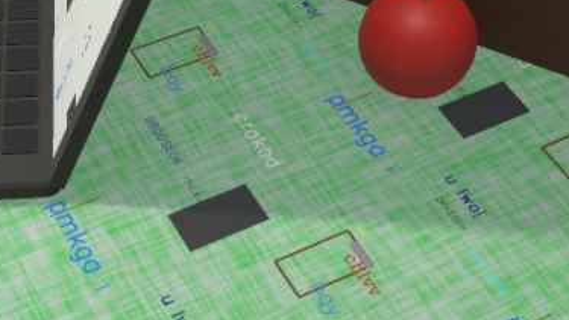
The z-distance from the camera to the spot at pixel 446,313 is 59.7 cm.
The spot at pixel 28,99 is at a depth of 65.4 cm.
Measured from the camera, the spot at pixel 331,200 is 63.7 cm away.
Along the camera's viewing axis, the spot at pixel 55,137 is 62.2 cm out.
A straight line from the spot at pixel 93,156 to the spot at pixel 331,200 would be 12.2 cm long.
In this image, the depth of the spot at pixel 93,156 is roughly 64.7 cm.
